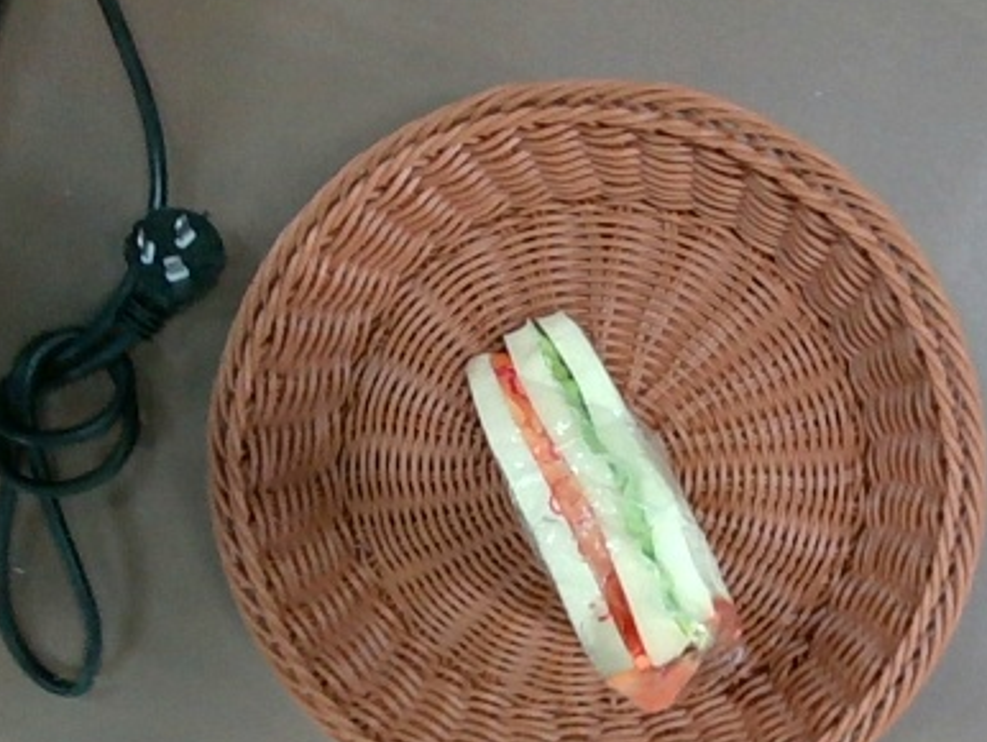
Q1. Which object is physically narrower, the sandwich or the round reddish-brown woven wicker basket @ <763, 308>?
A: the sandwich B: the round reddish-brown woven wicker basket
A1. A: the sandwich

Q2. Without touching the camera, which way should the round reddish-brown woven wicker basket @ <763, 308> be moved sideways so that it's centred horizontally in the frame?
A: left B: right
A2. A: left

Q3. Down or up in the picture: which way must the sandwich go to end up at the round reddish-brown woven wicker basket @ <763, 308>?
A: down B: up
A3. B: up

